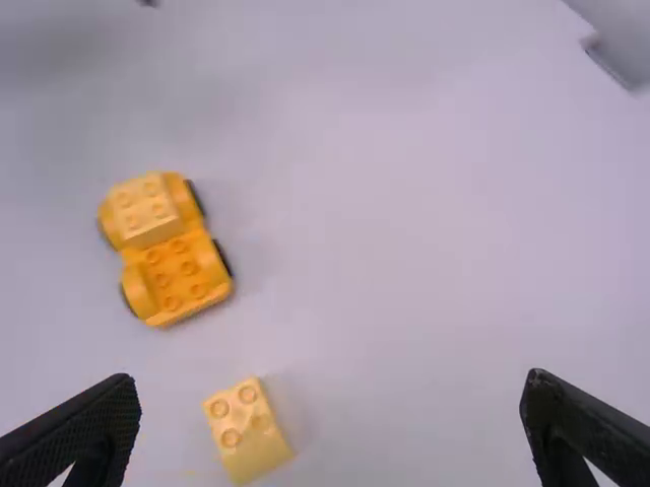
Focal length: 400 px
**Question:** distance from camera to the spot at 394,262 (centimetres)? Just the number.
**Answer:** 26.5

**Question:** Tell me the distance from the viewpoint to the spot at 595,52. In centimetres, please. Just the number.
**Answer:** 35.4

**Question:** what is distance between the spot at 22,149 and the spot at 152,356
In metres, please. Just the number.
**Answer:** 0.186

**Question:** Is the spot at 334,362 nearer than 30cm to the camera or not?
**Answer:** yes

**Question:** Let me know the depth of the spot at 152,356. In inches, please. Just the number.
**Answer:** 9.3

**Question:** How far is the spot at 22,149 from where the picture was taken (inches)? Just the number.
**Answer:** 11.3

